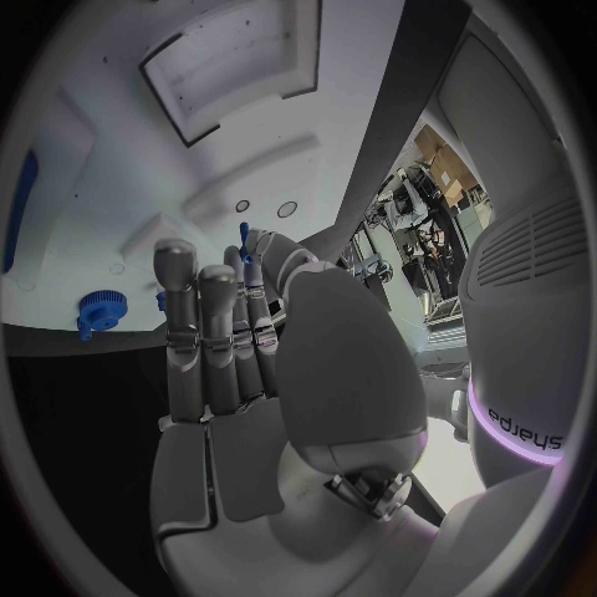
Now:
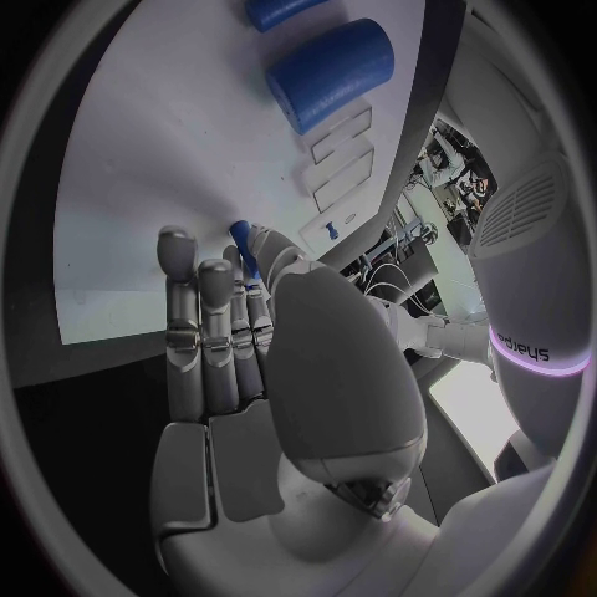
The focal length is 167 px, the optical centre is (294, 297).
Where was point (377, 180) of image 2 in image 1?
[337, 157]
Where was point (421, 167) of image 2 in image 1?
[385, 209]
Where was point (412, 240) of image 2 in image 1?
[368, 276]
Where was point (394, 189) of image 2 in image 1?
[361, 196]
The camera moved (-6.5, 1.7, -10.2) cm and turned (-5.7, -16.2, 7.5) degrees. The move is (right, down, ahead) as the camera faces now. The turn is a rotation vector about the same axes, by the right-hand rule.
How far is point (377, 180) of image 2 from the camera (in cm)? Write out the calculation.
Same point in image 1: (337, 157)
Lens distortion: too large to triangulate
Estimated depth: about 20.8 cm
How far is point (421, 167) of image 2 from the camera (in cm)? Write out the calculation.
Same point in image 1: (385, 209)
Lens distortion: too large to triangulate
Estimated depth: about 175.5 cm
